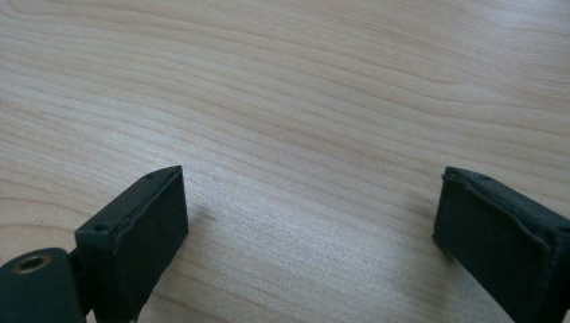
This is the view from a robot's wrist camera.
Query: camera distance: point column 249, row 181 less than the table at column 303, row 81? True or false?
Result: True.
